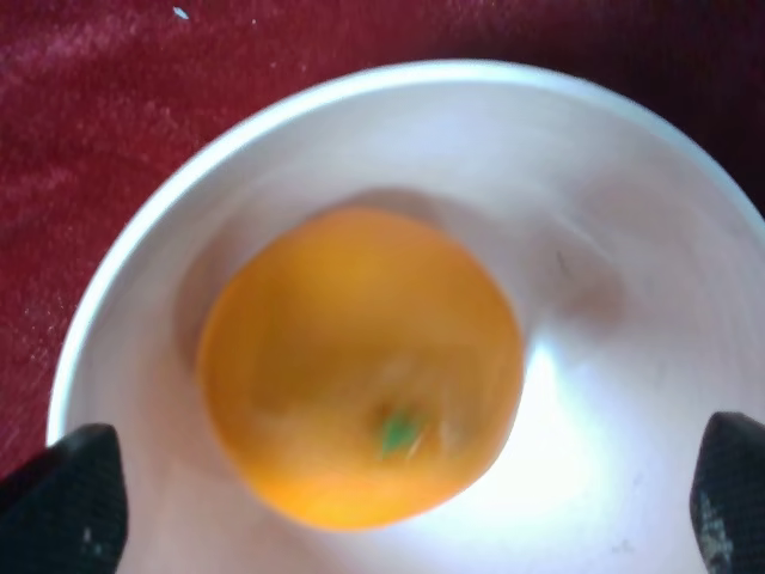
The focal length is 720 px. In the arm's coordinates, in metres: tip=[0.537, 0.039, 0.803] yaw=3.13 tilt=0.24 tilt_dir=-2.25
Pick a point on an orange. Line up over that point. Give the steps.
Orange: pixel (360, 365)
Going straight down, the gripper lands at: (379, 395)
Error right in the image ≈ -0.003 m
Error up in the image ≈ 0.007 m
Image right, in the arm's axes = (cos(yaw), sin(yaw)) = (cos(3.13), sin(3.13)) = (-1.000, 0.012)
Image up, in the arm's axes = (-sin(yaw), cos(yaw)) = (-0.012, -1.000)
Move = error right * image right + error up * image up = -0.003 * (-1.000, 0.012) + 0.007 * (-0.012, -1.000) = (0.003, -0.007) m
Goal = tip + move = (0.537, 0.039) + (0.003, -0.007) = (0.540, 0.032) m
Length of the move = sqrt(0.003^2 + (-0.007)^2) = 0.008 m
Lined up to begin with (within 0.02 m)? 0.008 < 0.02, so yes
